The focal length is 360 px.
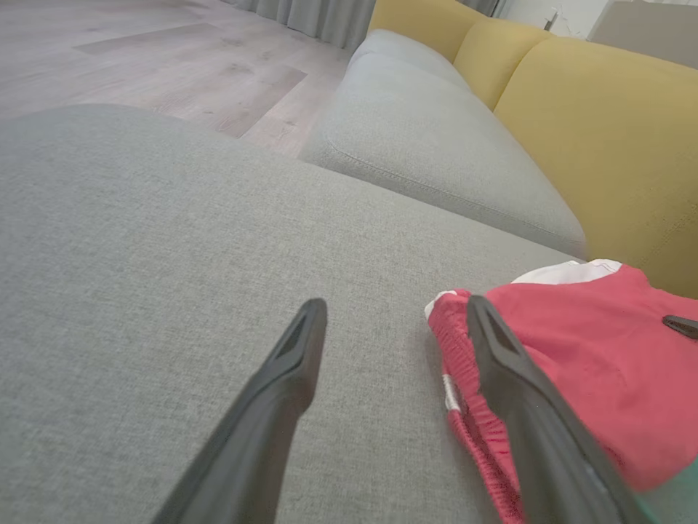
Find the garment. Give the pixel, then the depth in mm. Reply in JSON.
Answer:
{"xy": [598, 350], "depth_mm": 219}

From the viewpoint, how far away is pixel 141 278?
0.209 meters

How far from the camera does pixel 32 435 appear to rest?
5.57 inches

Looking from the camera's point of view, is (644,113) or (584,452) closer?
(584,452)

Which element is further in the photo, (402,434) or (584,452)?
(402,434)

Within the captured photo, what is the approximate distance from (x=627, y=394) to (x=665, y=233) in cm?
52.3

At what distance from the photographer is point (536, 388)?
6.8 cm

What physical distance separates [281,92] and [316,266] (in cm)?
175.5

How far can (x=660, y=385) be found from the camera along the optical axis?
202mm

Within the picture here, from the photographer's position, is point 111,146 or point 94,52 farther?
point 94,52

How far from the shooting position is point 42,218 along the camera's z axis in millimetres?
229

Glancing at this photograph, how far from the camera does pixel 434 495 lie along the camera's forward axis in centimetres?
15.7

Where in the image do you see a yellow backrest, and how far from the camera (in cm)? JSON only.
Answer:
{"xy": [656, 145], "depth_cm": 59.2}

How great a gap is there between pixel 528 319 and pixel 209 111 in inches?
54.61

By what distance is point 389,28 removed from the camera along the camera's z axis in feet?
8.029

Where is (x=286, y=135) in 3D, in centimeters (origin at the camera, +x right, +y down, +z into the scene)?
(-22.8, -47.2, 138.8)

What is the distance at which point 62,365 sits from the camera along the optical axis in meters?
0.163

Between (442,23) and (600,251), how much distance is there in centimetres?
231.0

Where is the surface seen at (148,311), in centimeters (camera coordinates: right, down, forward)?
(-10.2, 2.6, 19.4)
